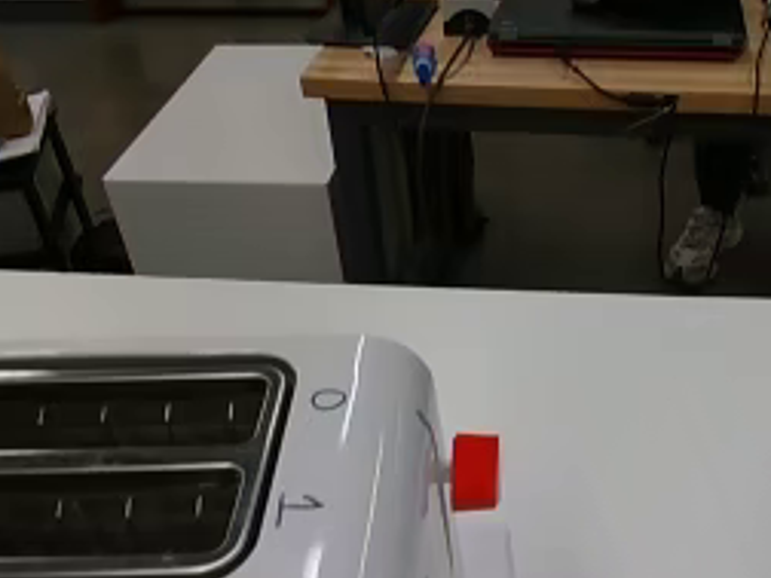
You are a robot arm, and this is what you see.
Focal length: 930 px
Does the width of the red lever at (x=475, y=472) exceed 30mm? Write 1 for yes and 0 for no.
0

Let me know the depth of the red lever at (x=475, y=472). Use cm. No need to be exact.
33cm

